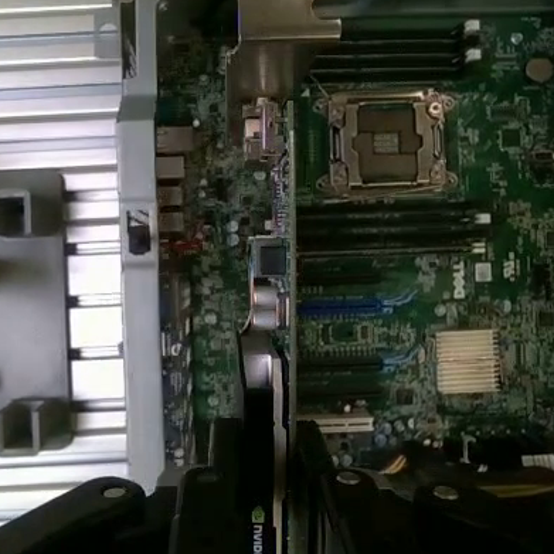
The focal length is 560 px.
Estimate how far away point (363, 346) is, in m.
0.399
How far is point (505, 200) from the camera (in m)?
0.400
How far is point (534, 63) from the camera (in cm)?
39.5
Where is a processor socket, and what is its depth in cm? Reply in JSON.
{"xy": [387, 138], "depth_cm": 39.7}
